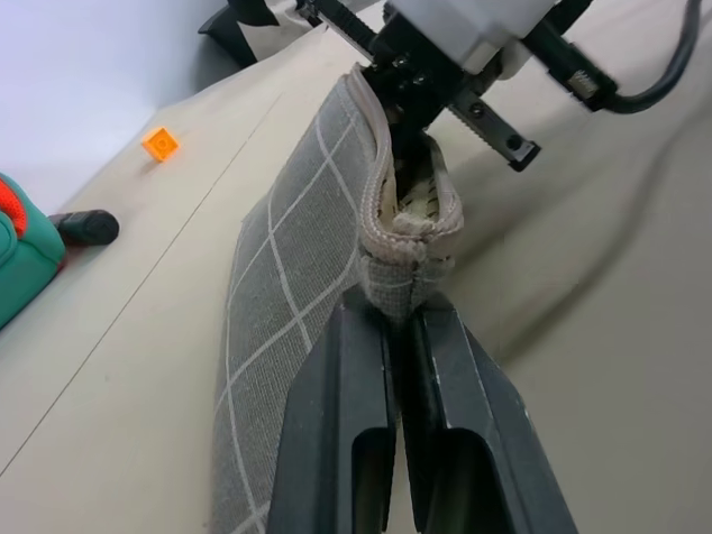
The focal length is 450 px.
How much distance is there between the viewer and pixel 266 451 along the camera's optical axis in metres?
0.143

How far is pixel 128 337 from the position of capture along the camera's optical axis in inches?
11.44

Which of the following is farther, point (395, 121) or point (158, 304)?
point (158, 304)

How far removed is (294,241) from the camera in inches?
7.05

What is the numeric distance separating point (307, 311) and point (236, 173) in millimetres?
284

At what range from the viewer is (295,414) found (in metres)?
0.063

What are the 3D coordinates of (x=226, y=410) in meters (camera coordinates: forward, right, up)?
(0.171, -0.051, -0.056)

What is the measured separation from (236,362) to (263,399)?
0.094 feet

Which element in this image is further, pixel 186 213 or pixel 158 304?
pixel 186 213

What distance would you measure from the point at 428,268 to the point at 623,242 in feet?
0.392

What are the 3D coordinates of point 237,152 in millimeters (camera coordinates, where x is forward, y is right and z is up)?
(444, -120, 116)

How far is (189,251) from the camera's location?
340 millimetres

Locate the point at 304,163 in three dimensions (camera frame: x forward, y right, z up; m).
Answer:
(0.185, -0.022, 0.043)

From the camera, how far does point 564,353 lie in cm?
13.9

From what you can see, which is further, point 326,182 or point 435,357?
point 326,182

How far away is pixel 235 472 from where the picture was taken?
0.150 m

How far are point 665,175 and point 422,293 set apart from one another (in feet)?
0.486

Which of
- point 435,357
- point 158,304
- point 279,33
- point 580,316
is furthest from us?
point 279,33

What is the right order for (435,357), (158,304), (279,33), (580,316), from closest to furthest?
(435,357) < (580,316) < (158,304) < (279,33)

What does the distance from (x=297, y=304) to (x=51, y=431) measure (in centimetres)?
19.9

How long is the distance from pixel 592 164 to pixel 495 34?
86 millimetres

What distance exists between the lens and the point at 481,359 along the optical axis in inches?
2.66

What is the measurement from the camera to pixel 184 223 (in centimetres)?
38.1
